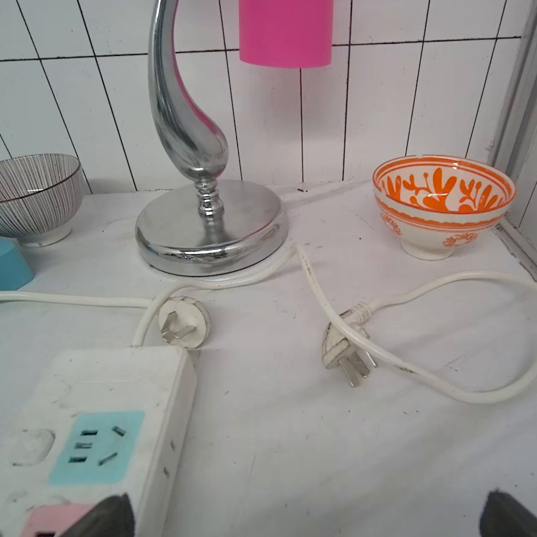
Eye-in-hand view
<question>If this photo were mirrored side-to-side, on which side of centre would the power strip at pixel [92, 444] be: right or left?</question>
<answer>right</answer>
<question>If I add a logo on one half, which half makes it overlap the power strip, left or right?</question>
<answer>left</answer>
